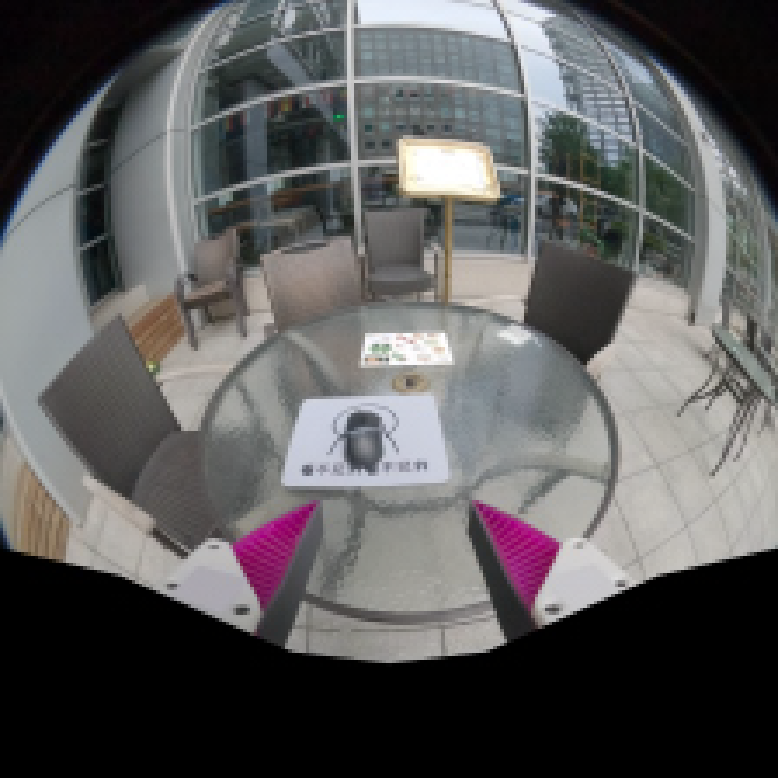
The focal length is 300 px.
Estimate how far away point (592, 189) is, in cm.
229.7
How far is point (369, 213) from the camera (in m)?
2.354
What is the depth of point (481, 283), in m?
3.063
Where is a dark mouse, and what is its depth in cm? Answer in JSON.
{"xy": [362, 432], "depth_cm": 48.4}
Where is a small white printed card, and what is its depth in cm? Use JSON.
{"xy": [335, 442], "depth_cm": 51.9}
